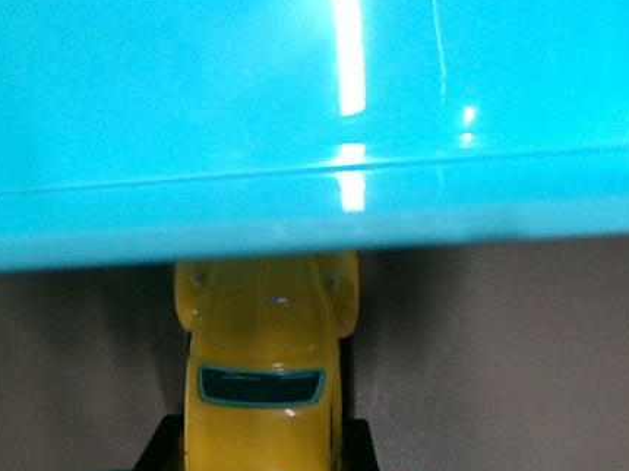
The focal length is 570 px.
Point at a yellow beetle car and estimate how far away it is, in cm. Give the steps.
Location: (268, 319)
Opposite edges: (184, 425), (340, 420)
Size in pixels = √((340 − 184)² + (425 − 420)²) = 156 px
Actual size ≈ 3.6 cm
Distance = focal length × actual size / size in pixels = 570 × 3.6 / 156 = 13.2 cm
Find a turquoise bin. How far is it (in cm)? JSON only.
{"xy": [106, 81], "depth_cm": 15.9}
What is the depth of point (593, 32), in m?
0.15
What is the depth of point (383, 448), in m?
0.17
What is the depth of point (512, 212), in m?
0.15
